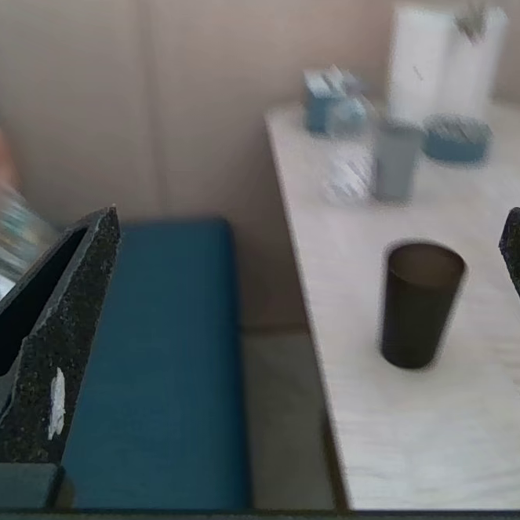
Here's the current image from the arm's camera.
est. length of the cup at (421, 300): 0.124 meters
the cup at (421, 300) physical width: 0.062 meters
